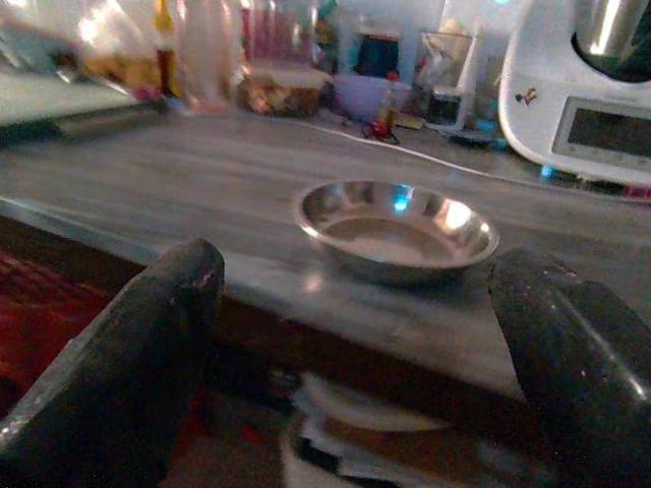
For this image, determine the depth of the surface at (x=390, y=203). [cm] roughly 31.5 cm
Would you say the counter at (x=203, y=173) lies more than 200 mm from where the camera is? yes
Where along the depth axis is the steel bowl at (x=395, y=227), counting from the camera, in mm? roughly 297 mm
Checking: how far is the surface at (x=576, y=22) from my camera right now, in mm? roughly 501 mm
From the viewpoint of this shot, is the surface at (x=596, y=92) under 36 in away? yes
